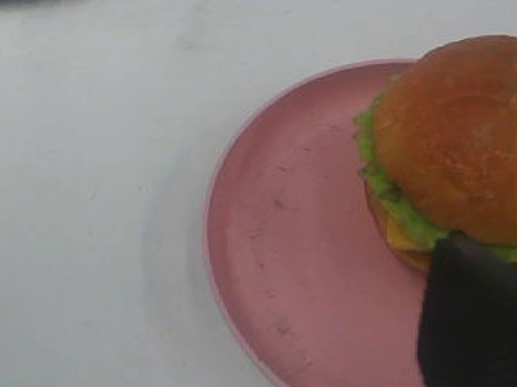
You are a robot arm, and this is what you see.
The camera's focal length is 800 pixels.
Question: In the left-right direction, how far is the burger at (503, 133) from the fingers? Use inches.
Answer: 5.1 right

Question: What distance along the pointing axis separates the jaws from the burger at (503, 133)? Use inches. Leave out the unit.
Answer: 7.5

